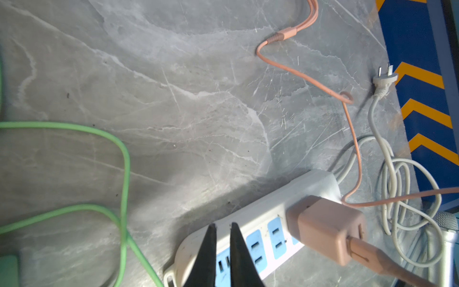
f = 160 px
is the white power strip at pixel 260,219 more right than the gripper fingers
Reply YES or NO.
YES
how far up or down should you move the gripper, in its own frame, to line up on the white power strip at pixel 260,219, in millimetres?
35 down
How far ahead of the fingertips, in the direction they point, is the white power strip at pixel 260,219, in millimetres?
35
